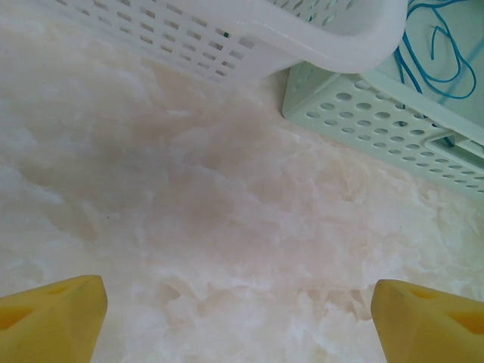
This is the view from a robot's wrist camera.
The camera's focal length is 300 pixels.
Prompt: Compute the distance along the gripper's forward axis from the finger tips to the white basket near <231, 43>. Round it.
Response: 3 inches

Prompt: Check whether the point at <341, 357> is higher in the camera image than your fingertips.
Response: no

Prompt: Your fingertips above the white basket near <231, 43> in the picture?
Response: no

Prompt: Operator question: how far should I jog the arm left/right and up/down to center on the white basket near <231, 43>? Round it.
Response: left by 0 inches; up by 3 inches

